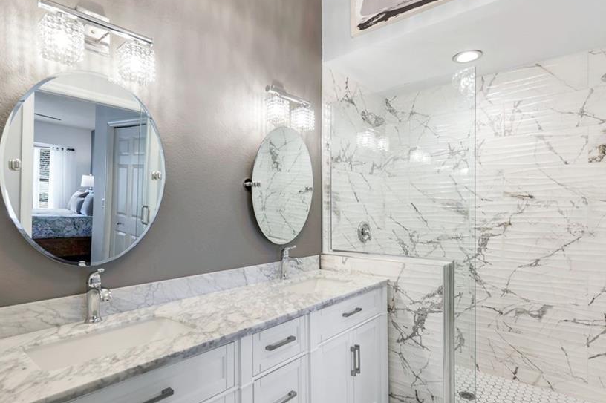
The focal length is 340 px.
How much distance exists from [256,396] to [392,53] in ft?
7.07

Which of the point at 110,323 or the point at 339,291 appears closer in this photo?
the point at 110,323

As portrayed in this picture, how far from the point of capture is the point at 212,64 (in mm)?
1821

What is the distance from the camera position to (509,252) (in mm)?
2481

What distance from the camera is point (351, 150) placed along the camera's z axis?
2.67 m

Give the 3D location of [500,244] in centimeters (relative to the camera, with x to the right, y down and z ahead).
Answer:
(151, 33, 252)

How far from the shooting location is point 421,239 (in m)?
2.27

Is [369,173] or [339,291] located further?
[369,173]

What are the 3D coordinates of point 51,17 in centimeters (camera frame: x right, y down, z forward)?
(-90, -66, 129)

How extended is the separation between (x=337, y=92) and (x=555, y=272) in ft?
6.68

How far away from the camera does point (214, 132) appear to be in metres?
1.81

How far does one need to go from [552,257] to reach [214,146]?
238 cm

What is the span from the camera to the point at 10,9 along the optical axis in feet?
4.02

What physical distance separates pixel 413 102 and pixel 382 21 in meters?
0.60

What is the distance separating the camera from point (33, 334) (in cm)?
118

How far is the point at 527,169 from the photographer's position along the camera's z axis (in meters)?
2.45

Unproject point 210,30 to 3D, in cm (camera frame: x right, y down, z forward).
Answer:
(-48, -89, 183)

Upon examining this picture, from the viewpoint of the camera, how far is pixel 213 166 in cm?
180

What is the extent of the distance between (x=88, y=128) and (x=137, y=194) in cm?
31

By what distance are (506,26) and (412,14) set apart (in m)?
0.53

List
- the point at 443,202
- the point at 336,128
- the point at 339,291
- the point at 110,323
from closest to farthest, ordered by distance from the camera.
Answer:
the point at 110,323 → the point at 339,291 → the point at 443,202 → the point at 336,128

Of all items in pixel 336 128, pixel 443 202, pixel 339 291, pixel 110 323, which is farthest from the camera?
pixel 336 128

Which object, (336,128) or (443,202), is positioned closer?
(443,202)
